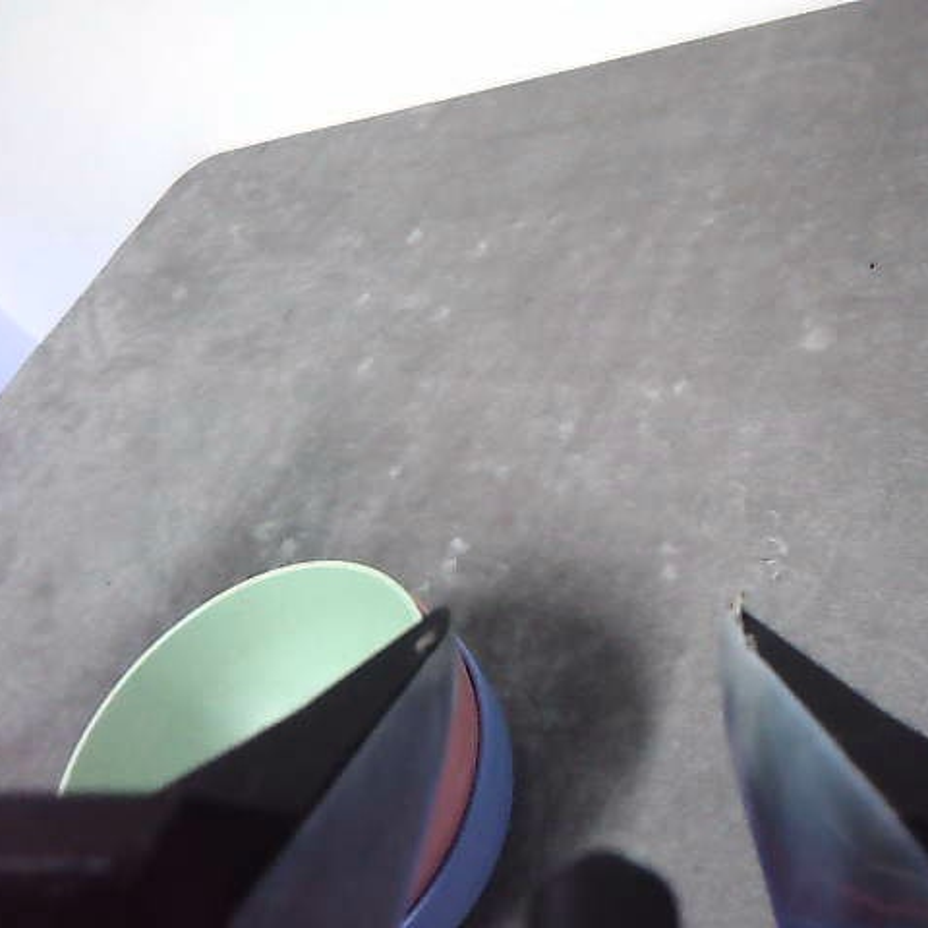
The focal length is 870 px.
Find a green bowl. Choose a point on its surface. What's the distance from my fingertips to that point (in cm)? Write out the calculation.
Where the fingertips would meet: at (596, 670), depth: about 12.3 cm
Green bowl: at (246, 666), depth: about 36.7 cm
Forward = object depth - fingertip depth = 36.7 - 12.3 = 24.4 cm
Right of the fingertips: about -14.5 cm
Down from the fingertips: about 5.6 cm
Total distance = sqrt(forward^2 + right^2 + down^2) = sqrt(24.4^2 + (-14.5)^2 + 5.6^2) = 28.9 cm
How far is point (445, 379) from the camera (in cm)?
56.5
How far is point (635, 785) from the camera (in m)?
0.36
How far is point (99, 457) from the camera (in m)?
0.67
